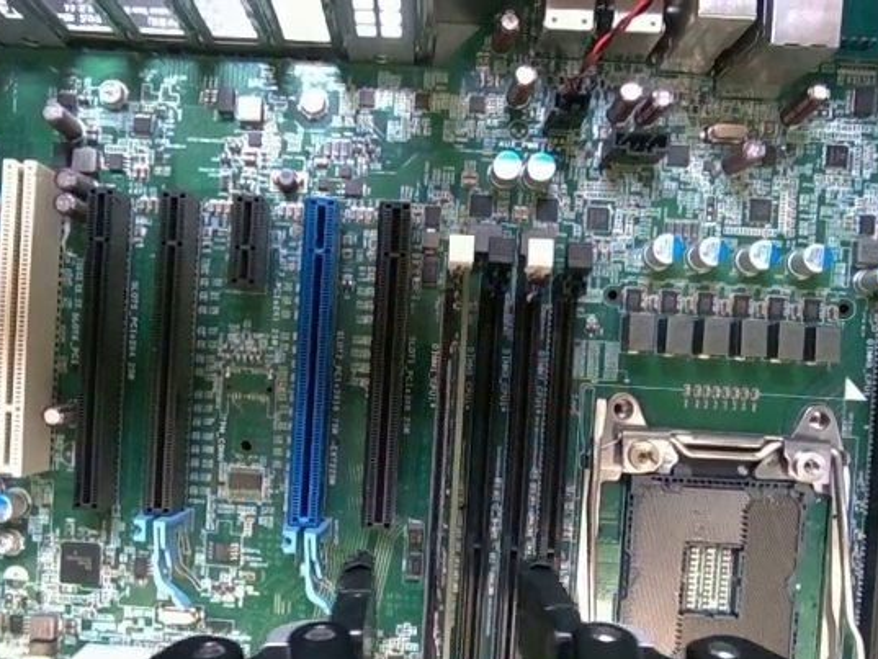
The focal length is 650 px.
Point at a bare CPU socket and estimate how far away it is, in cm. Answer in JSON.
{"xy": [715, 564], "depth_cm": 18.1}
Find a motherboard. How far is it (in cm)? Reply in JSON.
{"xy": [232, 540], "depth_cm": 18.6}
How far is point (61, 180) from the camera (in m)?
0.173
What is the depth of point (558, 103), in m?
0.168
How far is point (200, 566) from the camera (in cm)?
18.6
